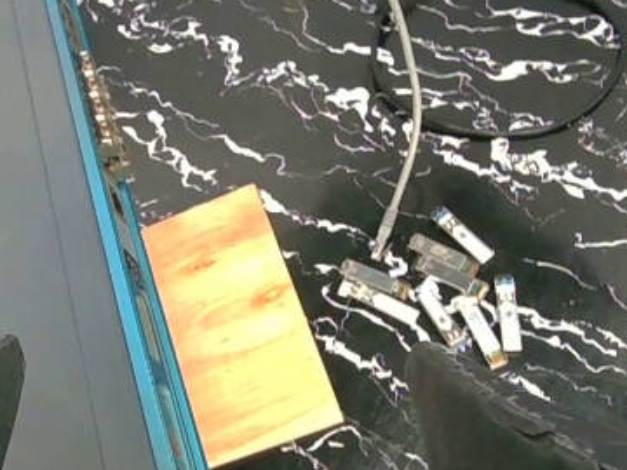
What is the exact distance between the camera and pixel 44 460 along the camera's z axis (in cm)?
19.0

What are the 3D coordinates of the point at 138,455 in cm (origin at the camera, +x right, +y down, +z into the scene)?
(-5.0, 6.3, 18.5)

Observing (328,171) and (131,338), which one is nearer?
(131,338)

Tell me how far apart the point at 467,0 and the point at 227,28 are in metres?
0.234

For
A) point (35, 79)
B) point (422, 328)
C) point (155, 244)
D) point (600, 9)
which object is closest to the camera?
point (35, 79)

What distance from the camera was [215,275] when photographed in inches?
22.49

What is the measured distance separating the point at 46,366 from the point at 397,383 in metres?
0.354

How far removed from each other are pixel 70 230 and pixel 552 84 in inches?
19.38

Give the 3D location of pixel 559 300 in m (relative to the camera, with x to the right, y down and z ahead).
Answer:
(0.181, 0.049, 0.531)

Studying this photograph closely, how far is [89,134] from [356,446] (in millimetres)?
338

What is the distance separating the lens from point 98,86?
286 mm

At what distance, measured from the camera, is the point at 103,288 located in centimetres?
21.6

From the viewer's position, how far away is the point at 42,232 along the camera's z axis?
0.234m

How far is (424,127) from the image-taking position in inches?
24.24

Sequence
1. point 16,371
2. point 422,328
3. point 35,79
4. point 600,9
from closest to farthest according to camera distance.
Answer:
point 16,371
point 35,79
point 422,328
point 600,9

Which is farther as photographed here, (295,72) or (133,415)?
(295,72)

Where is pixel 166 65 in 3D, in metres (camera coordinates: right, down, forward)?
(-0.153, -0.175, 0.699)

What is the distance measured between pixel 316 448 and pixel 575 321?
0.697ft

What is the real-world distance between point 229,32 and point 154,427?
580 millimetres

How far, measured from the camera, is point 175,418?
20.2cm

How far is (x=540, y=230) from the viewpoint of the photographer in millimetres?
557

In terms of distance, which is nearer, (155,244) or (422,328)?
(422,328)

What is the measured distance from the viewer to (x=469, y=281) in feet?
1.772
